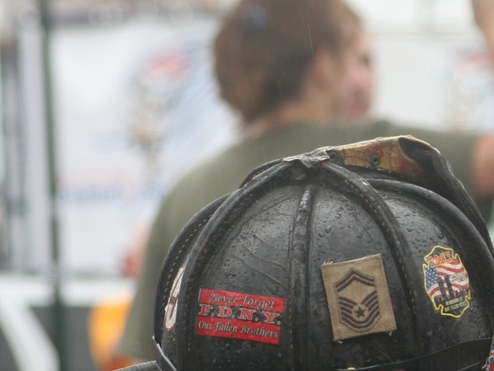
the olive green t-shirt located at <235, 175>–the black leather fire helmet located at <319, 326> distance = 0.9 metres
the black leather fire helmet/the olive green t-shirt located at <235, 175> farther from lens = the olive green t-shirt
